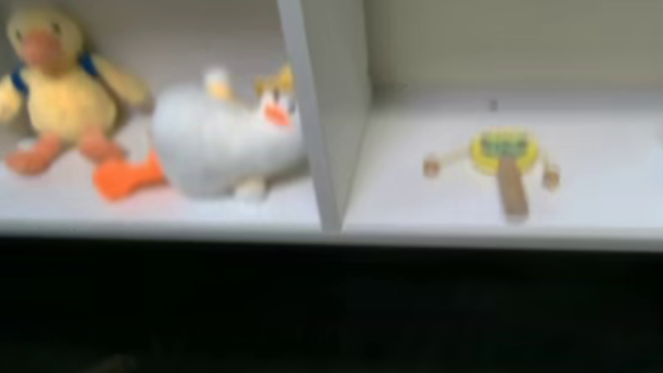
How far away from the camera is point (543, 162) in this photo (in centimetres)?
37.5

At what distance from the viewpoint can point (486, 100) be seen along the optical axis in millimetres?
459

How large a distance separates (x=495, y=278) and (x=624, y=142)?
0.148 m

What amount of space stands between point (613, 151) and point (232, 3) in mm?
329

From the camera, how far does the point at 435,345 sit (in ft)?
1.229

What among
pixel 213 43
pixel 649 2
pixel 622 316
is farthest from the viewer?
pixel 213 43

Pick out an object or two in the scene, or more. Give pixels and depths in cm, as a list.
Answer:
- small rattle drum (500, 161): 37.7 cm
- white plush goose (214, 137): 35.6 cm
- yellow plush duck (56, 81): 45.8 cm

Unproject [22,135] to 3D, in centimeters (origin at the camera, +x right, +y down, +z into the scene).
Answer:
(-26.7, -4.3, 49.1)

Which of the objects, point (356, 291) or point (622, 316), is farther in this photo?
point (356, 291)

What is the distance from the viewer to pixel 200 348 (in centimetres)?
40.7

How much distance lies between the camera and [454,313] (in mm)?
395

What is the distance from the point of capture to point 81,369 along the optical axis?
40.8 centimetres

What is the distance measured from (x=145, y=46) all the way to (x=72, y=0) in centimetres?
6.5

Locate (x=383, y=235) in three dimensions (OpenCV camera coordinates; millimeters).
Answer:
(35, 33, 344)

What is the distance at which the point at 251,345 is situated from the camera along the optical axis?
1.318 feet

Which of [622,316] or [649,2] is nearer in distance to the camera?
[622,316]

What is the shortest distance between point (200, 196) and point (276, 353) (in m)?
0.130

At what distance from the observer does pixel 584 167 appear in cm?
36.4
